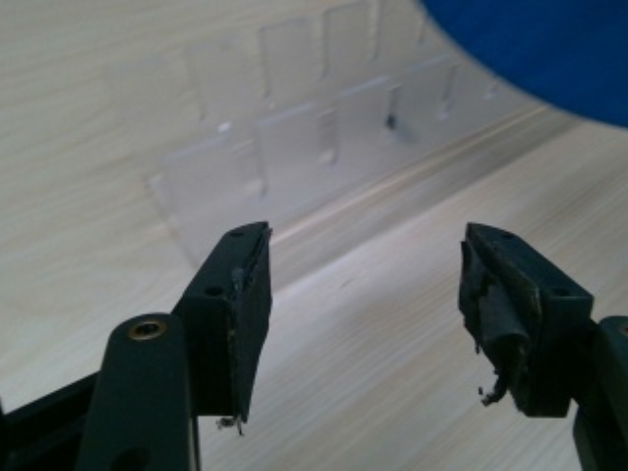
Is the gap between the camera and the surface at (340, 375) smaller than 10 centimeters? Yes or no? No
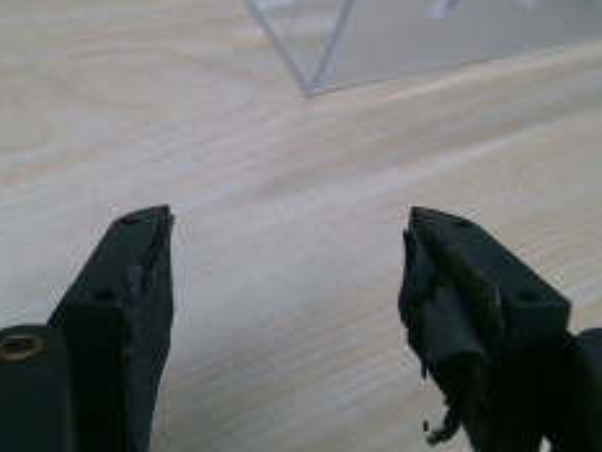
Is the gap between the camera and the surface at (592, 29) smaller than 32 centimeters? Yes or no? Yes
